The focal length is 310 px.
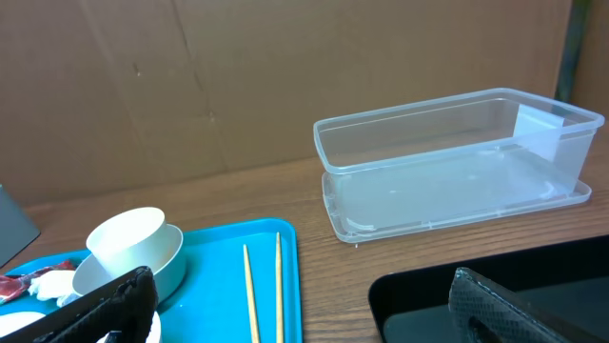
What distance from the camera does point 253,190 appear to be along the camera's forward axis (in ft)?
1.832

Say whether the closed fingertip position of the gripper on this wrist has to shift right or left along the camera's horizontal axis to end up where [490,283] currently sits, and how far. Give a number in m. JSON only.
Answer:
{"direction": "right", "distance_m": 0.049}

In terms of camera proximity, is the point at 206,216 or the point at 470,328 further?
the point at 206,216

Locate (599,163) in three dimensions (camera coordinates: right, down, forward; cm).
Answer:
(43.1, -1.0, 44.2)

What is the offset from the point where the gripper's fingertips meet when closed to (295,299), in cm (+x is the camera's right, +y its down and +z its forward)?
(-0.6, 9.2, 20.8)

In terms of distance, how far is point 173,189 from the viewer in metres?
0.619

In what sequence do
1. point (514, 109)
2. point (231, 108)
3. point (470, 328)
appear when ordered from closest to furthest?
point (470, 328)
point (514, 109)
point (231, 108)

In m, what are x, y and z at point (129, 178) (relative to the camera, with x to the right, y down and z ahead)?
(-0.361, 0.018, 0.645)

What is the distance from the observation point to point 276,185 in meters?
0.558

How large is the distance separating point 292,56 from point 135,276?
0.519 metres

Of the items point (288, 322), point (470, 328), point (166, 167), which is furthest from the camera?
point (166, 167)

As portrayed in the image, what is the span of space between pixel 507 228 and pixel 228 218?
0.377 meters

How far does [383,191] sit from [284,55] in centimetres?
32.2

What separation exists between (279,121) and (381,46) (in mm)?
230

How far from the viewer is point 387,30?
535mm

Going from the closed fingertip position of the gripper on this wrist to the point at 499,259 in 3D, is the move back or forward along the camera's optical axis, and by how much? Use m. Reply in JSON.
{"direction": "forward", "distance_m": 0.173}

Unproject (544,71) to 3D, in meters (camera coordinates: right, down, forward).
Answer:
(0.462, -0.187, 0.581)

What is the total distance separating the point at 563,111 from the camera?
379 mm

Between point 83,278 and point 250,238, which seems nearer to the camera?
point 83,278

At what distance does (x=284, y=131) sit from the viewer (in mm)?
613

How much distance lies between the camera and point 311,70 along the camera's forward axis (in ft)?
1.842

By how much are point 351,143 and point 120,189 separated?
0.502 meters

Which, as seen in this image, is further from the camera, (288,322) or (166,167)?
(166,167)

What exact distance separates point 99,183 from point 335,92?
525 millimetres

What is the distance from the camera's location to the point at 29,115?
0.576 meters

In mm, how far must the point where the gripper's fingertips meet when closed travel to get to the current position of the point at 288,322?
224

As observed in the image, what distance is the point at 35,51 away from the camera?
0.525m
